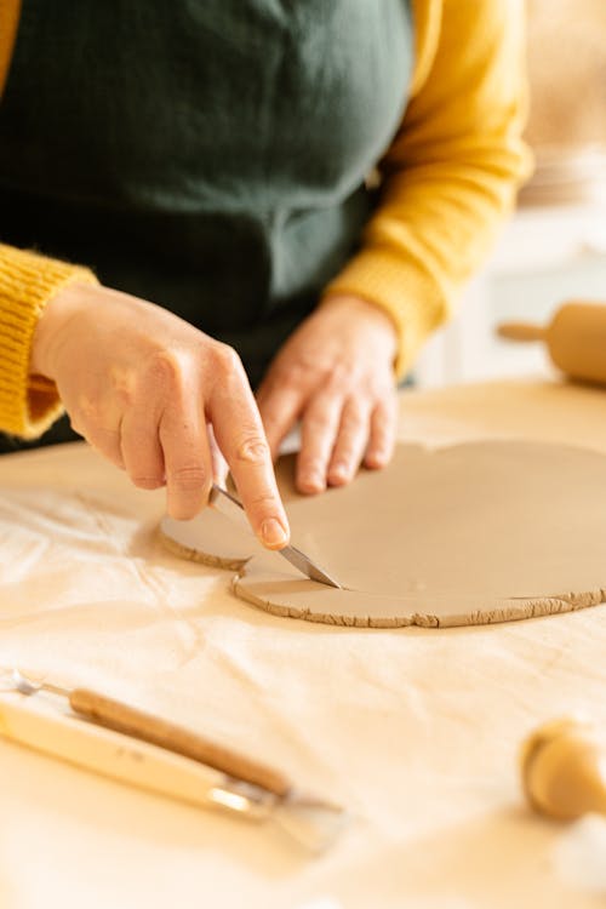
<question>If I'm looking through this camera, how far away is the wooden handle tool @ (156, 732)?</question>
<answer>757 millimetres</answer>
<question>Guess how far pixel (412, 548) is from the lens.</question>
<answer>975 millimetres</answer>
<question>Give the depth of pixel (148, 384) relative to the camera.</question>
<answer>932 millimetres</answer>
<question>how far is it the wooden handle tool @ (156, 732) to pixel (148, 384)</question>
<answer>245 millimetres</answer>
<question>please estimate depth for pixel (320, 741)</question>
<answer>780 millimetres</answer>
